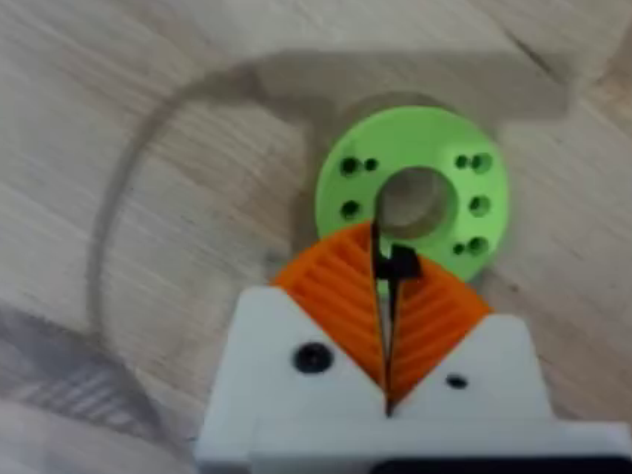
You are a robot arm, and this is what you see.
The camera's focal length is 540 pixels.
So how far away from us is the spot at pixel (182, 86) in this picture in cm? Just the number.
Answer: 23.8
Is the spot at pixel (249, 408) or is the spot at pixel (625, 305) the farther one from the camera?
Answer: spot at pixel (625, 305)
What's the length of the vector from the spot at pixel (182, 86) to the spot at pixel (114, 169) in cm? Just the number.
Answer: 4.7
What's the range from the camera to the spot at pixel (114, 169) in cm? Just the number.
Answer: 24.7
